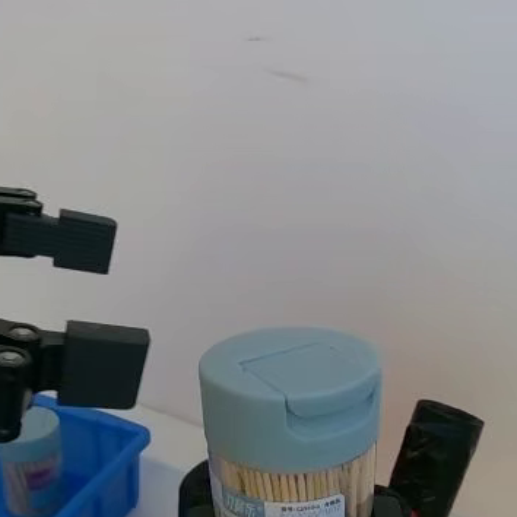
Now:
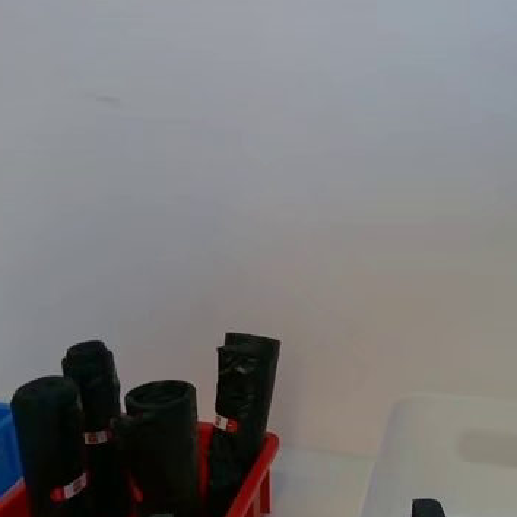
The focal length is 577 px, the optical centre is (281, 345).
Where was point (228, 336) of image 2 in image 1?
[420, 406]
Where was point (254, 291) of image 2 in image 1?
[436, 333]
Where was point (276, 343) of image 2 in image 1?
[479, 426]
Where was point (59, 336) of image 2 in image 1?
[185, 338]
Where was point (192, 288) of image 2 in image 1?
[356, 315]
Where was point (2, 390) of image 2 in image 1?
hidden
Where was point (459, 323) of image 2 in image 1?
out of view
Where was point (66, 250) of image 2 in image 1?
[211, 246]
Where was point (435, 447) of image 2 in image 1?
out of view
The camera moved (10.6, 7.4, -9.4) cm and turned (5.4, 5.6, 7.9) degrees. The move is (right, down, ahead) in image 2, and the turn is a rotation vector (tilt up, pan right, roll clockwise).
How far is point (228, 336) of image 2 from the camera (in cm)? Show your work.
In image 1: (420, 406)
Lens distortion: small
With the camera's turn undone = (420, 406) rotated by (-5.4, -5.6, -7.9) degrees = (374, 444)
Shift in x = 374 - 228 = 146 px
Pixels from centre = 374 - 281 = 93 px
Depth = (focal length * move right - pixels from centre * move ahead) / shift = (577 * 10.6 - 93 * (-9.4)) / 146 = (6116.2 - (-874.2)) / 146 = 6990.4 / 146 = 47.9 cm
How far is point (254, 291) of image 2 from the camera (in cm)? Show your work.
In image 1: (436, 333)
Lens distortion: small
With the camera's turn undone = (436, 333) rotated by (-5.4, -5.6, -7.9) degrees = (378, 370)
Shift in x = 378 - 254 = 124 px
Pixels from centre = 378 - 281 = 97 px
Depth = (focal length * move right - pixels from centre * move ahead) / shift = (577 * 10.6 - 97 * (-9.4)) / 124 = (6116.2 - (-911.8)) / 124 = 7028 / 124 = 56.7 cm
